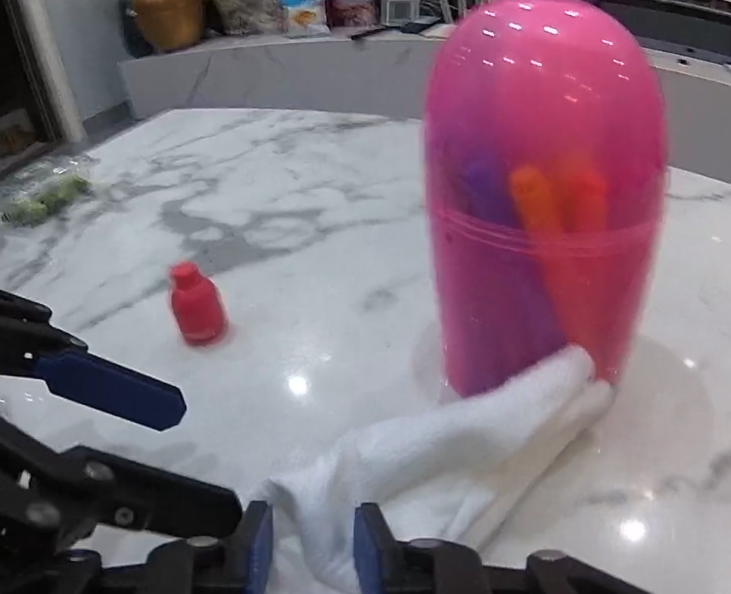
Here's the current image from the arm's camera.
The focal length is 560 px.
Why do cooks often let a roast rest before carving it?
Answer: Resting helps the meat hold on to its juices when it is cut.
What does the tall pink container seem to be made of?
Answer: Translucent plastic
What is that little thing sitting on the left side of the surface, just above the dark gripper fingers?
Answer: It is a small red object shaped like a bottle.
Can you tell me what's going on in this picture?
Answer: Robotic gripper fingers reach over a white marble-patterned surface holding a white cloth, a pink capsule-shaped container with colorful items inside, and a small red bottle-shaped object.
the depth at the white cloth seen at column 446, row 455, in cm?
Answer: 14.8
